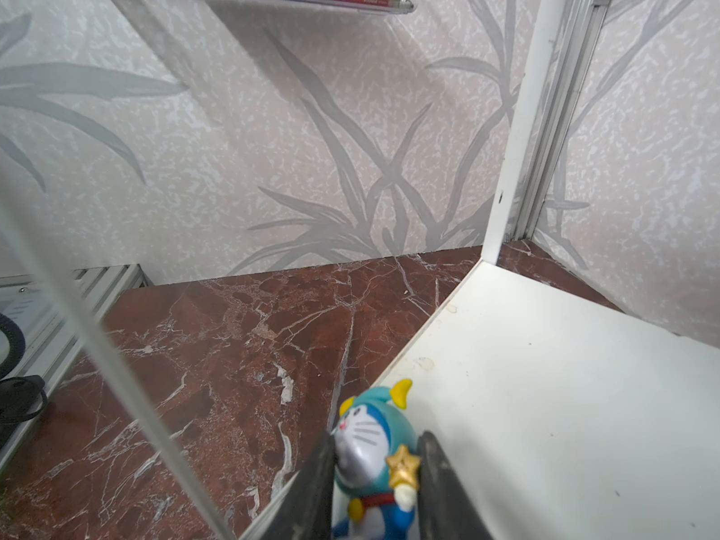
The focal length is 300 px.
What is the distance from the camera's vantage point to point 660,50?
37.6 cm

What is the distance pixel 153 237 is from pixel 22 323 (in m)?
0.182

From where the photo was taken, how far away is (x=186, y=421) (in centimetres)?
30.4

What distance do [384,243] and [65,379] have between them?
479 millimetres

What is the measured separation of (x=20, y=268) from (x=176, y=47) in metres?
0.407

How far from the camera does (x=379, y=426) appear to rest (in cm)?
9.4

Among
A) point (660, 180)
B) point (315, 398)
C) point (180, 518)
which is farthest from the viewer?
point (660, 180)

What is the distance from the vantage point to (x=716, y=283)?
0.348 meters

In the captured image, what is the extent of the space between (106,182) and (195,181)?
0.117 meters

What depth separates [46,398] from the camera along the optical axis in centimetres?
31.9

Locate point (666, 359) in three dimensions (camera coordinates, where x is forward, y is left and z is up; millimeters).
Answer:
(147, -155, -42)

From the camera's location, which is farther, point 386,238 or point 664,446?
point 386,238

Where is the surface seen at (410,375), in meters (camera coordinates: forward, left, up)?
(0.142, -0.024, -0.046)

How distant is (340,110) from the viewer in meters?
0.469

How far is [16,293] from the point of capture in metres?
0.465

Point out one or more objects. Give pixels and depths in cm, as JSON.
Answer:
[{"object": "desk", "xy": [231, 350], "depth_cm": 37.4}, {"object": "blue figurine", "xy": [374, 449], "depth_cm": 9.0}]

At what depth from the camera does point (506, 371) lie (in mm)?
143

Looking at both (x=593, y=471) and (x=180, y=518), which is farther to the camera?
(x=180, y=518)
